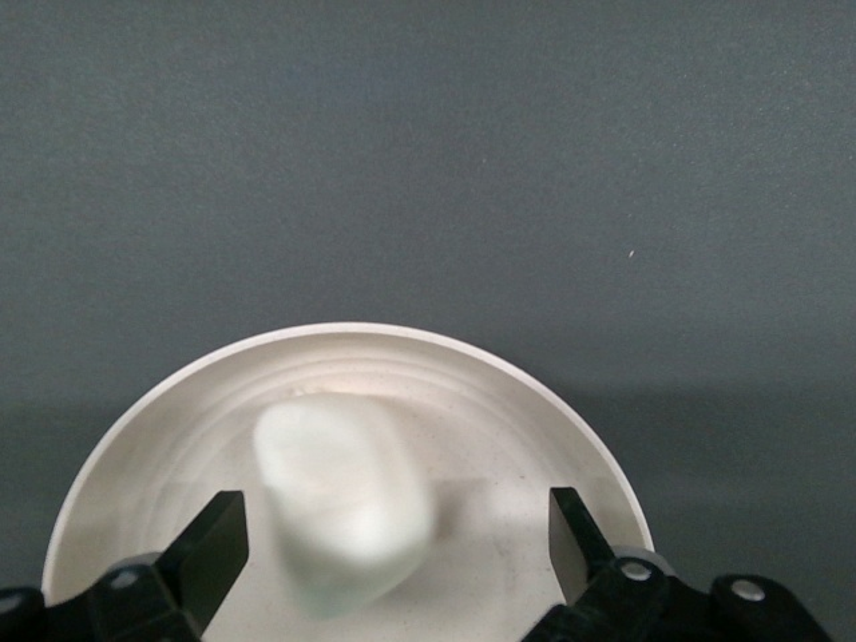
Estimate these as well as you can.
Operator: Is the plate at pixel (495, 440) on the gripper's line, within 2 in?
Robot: yes
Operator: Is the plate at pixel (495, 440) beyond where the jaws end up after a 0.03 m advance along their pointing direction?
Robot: no
